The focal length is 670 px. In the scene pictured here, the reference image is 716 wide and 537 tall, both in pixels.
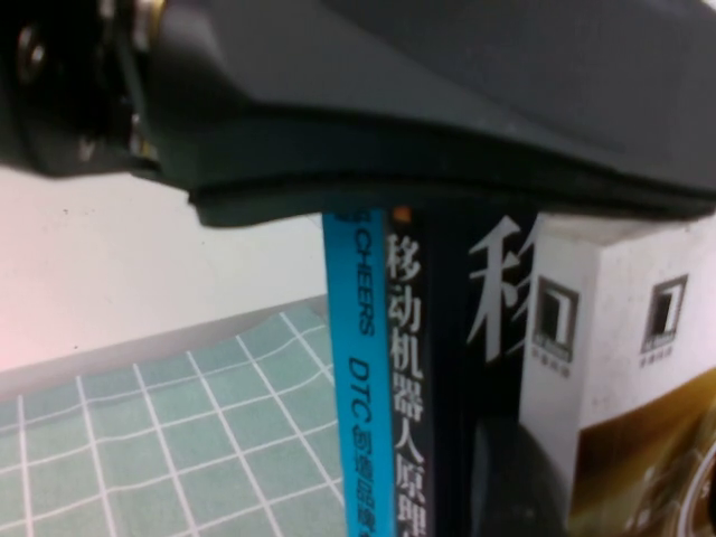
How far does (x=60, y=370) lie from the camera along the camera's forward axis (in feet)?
1.635

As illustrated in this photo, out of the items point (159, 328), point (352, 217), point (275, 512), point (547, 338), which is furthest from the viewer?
point (159, 328)

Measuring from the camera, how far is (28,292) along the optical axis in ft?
1.982

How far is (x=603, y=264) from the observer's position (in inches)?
3.32

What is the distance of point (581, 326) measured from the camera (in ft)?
0.294

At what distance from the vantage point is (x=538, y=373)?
10.1cm

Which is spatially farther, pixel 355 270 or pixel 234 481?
pixel 234 481

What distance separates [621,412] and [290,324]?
17.76 inches

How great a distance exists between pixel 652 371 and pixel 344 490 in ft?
0.286

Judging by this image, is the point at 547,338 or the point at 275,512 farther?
the point at 275,512

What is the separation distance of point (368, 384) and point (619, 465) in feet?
0.179

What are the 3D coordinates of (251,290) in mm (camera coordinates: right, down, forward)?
(-88, 12, 607)

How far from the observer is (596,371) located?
92 millimetres

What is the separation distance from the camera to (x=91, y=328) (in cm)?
55.2

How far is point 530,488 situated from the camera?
0.088m

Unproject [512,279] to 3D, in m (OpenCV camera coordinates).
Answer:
(0.030, 0.000, 0.124)

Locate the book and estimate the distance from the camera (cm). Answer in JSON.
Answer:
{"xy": [627, 370], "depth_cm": 9.5}

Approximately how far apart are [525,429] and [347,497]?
70mm
